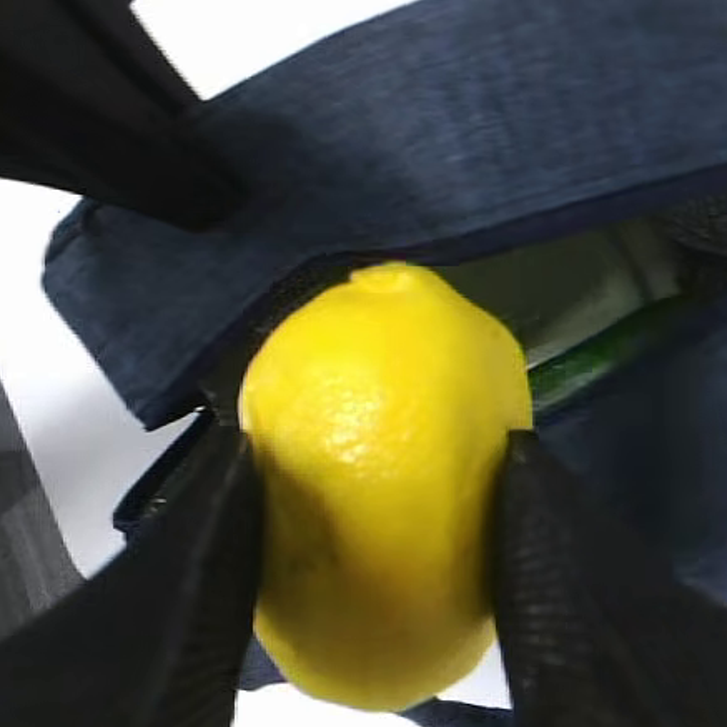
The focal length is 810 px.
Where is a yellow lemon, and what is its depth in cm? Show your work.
Pixel: (380, 398)
Opposite edges: (385, 263), (385, 711)
Apparent span = 711 - 263 = 448 px
Real span ≈ 6.4 cm
Depth = focal length · real span / apparent span = 810 · 6.4 / 448 = 11.6 cm
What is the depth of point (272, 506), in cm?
11.1
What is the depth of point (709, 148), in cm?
15.1
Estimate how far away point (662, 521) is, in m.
0.185
